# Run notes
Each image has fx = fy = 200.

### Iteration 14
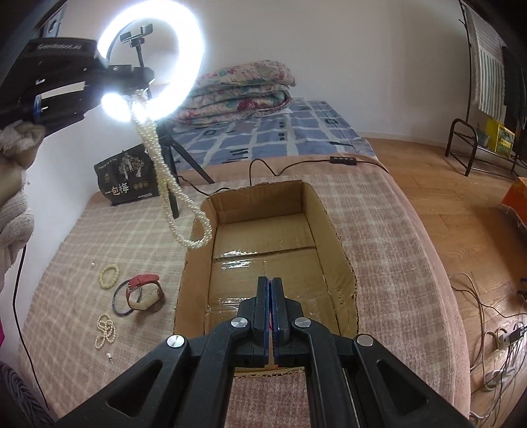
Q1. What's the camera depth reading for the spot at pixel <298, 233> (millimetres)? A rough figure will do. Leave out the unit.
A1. 312

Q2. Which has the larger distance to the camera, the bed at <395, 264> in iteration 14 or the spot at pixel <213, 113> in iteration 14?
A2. spot at pixel <213, 113> in iteration 14

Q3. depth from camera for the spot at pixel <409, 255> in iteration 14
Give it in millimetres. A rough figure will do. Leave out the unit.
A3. 242


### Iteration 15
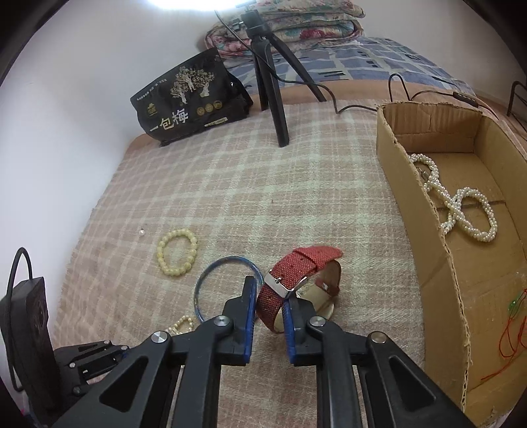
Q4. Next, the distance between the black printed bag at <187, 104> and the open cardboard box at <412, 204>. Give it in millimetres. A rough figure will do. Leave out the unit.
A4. 387

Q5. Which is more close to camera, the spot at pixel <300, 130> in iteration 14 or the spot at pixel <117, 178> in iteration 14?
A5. spot at pixel <117, 178> in iteration 14


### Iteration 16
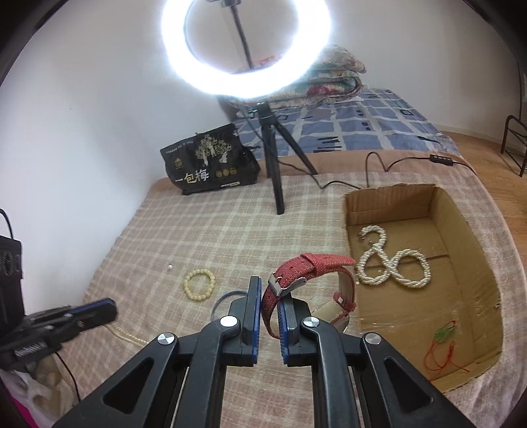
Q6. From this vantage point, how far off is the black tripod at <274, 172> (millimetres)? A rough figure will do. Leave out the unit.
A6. 355


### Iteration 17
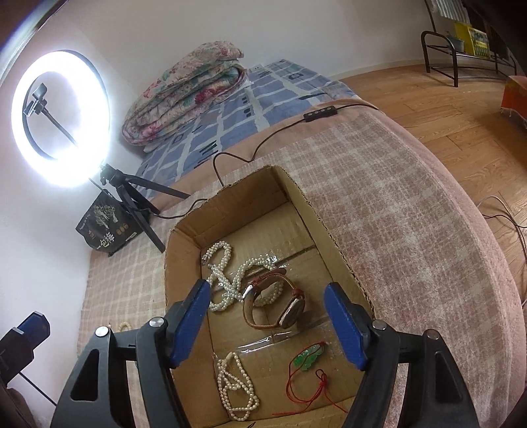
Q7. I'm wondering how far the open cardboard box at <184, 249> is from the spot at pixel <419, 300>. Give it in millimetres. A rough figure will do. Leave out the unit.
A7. 283

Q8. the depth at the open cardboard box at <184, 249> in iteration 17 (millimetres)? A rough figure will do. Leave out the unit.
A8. 264

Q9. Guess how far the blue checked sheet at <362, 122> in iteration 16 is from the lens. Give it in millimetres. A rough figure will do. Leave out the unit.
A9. 612

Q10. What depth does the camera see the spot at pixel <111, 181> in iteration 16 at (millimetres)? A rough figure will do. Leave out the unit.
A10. 481

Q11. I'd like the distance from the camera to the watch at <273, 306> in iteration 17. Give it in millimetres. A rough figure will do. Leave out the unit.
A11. 202

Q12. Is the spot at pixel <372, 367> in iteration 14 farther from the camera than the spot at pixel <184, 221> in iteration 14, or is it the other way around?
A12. spot at pixel <184, 221> in iteration 14

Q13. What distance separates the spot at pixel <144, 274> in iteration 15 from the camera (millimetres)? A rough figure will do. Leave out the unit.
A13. 214

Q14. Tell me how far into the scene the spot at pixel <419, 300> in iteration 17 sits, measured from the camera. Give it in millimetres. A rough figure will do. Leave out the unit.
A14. 137

